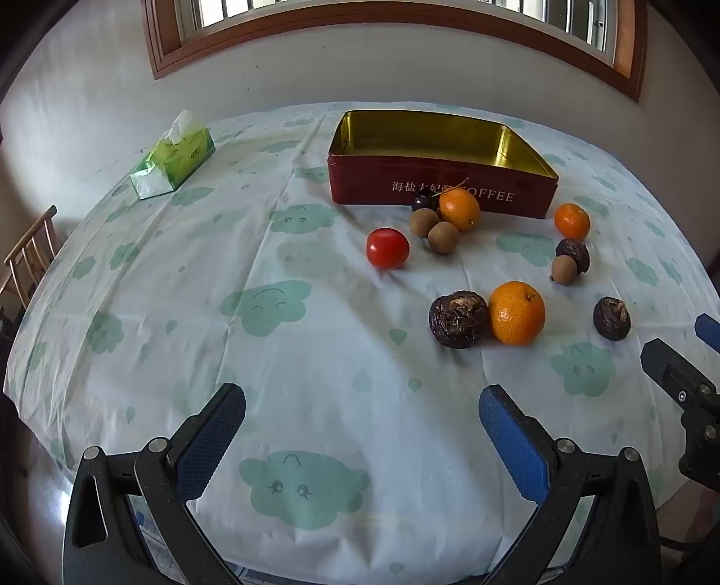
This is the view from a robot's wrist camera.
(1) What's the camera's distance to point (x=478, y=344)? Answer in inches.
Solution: 6.5
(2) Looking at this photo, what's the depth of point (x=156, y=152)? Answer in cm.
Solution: 28.6
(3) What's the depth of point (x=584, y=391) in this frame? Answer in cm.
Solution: 13.8
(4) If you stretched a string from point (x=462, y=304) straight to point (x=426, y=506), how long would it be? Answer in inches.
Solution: 4.5
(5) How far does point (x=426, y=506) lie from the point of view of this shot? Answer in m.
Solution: 0.111
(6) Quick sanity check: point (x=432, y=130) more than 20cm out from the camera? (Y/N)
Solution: Y
